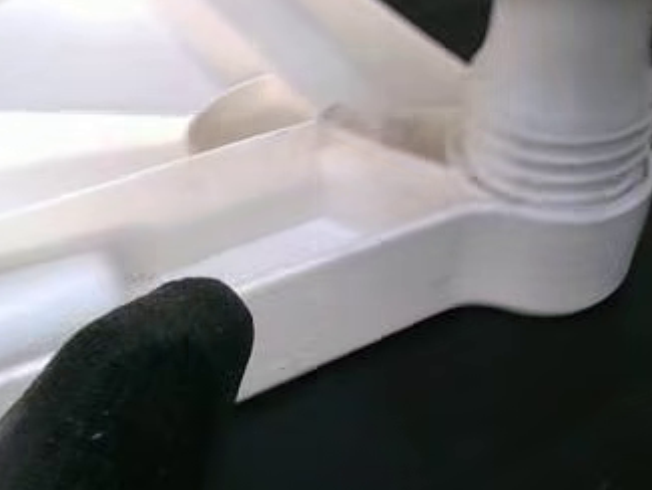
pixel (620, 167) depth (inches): 7.7
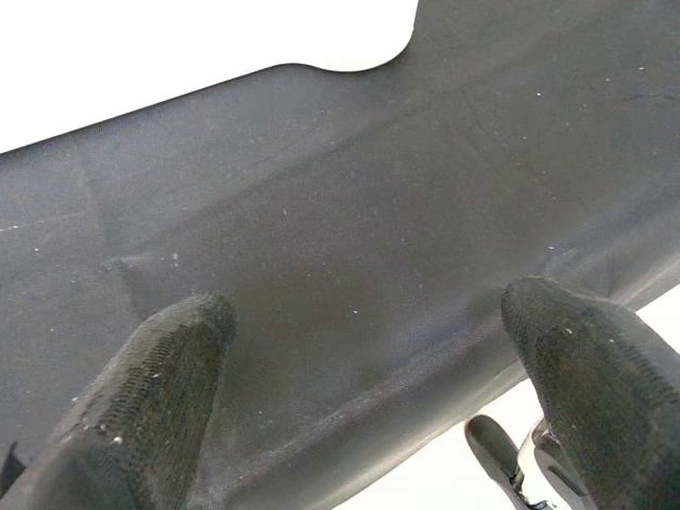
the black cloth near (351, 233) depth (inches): 5.2
